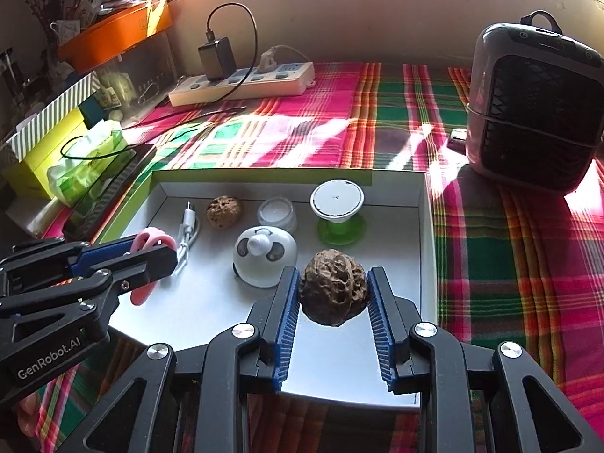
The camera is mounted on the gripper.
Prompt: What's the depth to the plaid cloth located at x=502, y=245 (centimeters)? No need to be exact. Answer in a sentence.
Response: The camera sees the plaid cloth located at x=502, y=245 at a depth of 18 centimeters.

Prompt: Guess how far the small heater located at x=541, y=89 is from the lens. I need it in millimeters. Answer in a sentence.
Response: In camera coordinates, the small heater located at x=541, y=89 has a depth of 145 millimeters.

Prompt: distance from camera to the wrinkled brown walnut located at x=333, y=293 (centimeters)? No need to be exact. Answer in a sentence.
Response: The depth of the wrinkled brown walnut located at x=333, y=293 is 10 centimeters.

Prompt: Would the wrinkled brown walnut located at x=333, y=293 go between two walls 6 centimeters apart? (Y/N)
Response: Y

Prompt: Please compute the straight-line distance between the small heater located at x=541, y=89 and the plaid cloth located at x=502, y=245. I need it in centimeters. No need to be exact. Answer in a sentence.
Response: The real-world distance between the small heater located at x=541, y=89 and the plaid cloth located at x=502, y=245 is approximately 11 centimeters.

